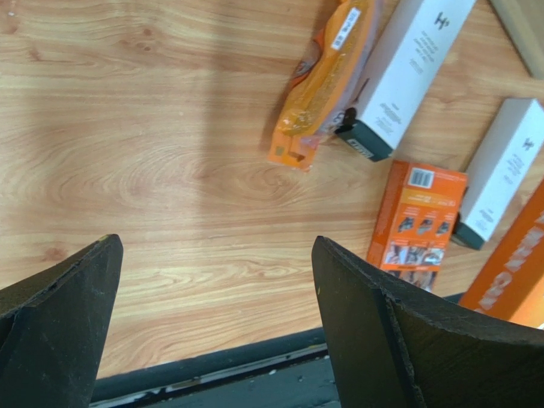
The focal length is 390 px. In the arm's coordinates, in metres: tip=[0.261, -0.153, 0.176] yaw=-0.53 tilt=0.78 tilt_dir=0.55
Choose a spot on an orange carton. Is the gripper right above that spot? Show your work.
Orange carton: at (425, 188)
Where the gripper would land: (125, 178)
Error right in the picture ≈ 0.306 m
Error up in the picture ≈ -0.024 m
Picture right, in the arm's axes = (cos(yaw), sin(yaw)) = (cos(-0.53), sin(-0.53)) = (0.863, -0.506)
Picture up, in the arm's axes = (-sin(yaw), cos(yaw)) = (0.506, 0.863)
Move = error right × picture right + error up × picture up = 0.306 × (0.863, -0.506) + (-0.024) × (0.506, 0.863) = (0.252, -0.176) m
Target = tip + move = (0.261, -0.153) + (0.252, -0.176) = (0.513, -0.329) m
Distance to move = √(0.252² + (-0.176)²) = 0.307 m
Lined up (within 0.02 m)? 0.307 ≥ 0.02, so no
